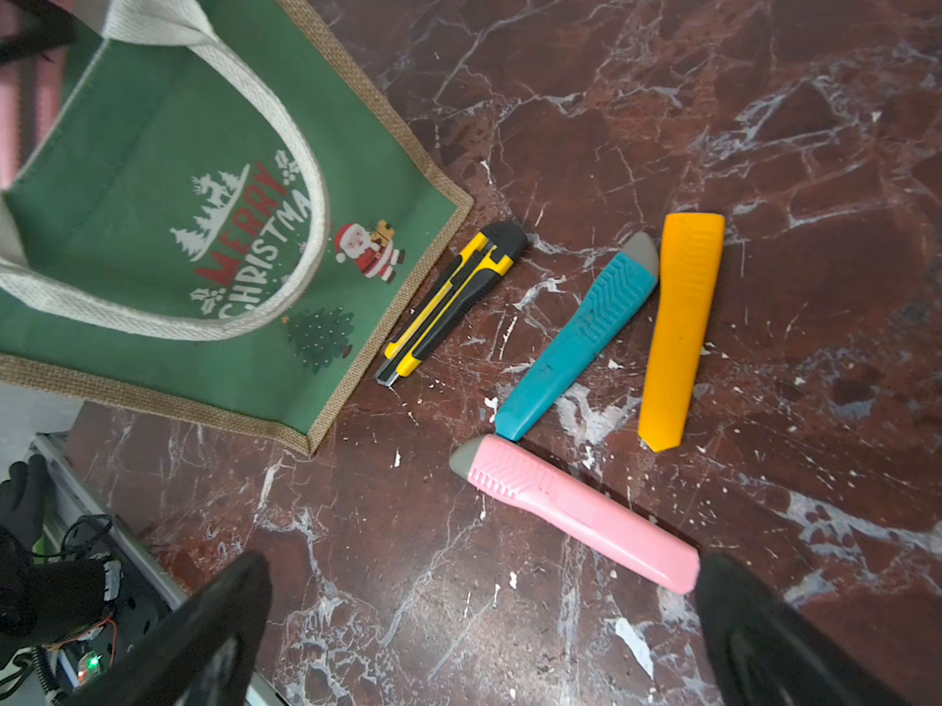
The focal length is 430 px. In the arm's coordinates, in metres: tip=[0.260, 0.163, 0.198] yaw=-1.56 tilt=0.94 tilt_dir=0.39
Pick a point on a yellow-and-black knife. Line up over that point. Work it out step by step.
Yellow-and-black knife: pixel (451, 300)
Where the gripper would land: (624, 536)
Error right in the image ≈ -0.110 m
Error up in the image ≈ 0.153 m
Image right, in the arm's axes = (cos(yaw), sin(yaw)) = (cos(-1.56), sin(-1.56)) = (0.011, -1.000)
Image up, in the arm's axes = (-sin(yaw), cos(yaw)) = (1.000, 0.011)
Move = error right × image right + error up × image up = -0.110 × (0.011, -1.000) + 0.153 × (1.000, 0.011) = (0.152, 0.112) m
New position = tip + move = (0.260, 0.163) + (0.152, 0.112) = (0.412, 0.275) m
Distance to move = √(0.152² + 0.112²) = 0.189 m
Lined up already (within 0.02 m)? 0.189 ≥ 0.02, so no
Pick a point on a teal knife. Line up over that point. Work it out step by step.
Teal knife: pixel (578, 343)
Where the gripper would land: (624, 536)
Error right in the image ≈ -0.016 m
Error up in the image ≈ 0.108 m
Image right, in the arm's axes = (cos(yaw), sin(yaw)) = (cos(-1.56), sin(-1.56)) = (0.011, -1.000)
Image up, in the arm's axes = (-sin(yaw), cos(yaw)) = (1.000, 0.011)
Move = error right × image right + error up × image up = -0.016 × (0.011, -1.000) + 0.108 × (1.000, 0.011) = (0.108, 0.017) m
New position = tip + move = (0.260, 0.163) + (0.108, 0.017) = (0.368, 0.180) m
Distance to move = √(0.108² + 0.017²) = 0.109 m
Lined up already (within 0.02 m)? 0.109 ≥ 0.02, so no
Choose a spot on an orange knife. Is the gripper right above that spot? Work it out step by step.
Orange knife: pixel (680, 329)
Where the gripper would land: (624, 536)
Error right in the image ≈ 0.045 m
Error up in the image ≈ 0.107 m
Image right, in the arm's axes = (cos(yaw), sin(yaw)) = (cos(-1.56), sin(-1.56)) = (0.011, -1.000)
Image up, in the arm's axes = (-sin(yaw), cos(yaw)) = (1.000, 0.011)
Move = error right × image right + error up × image up = 0.045 × (0.011, -1.000) + 0.107 × (1.000, 0.011) = (0.107, -0.044) m
New position = tip + move = (0.260, 0.163) + (0.107, -0.044) = (0.367, 0.119) m
Distance to move = √(0.107² + (-0.044)²) = 0.116 m
Lined up (within 0.02 m)? 0.116 ≥ 0.02, so no
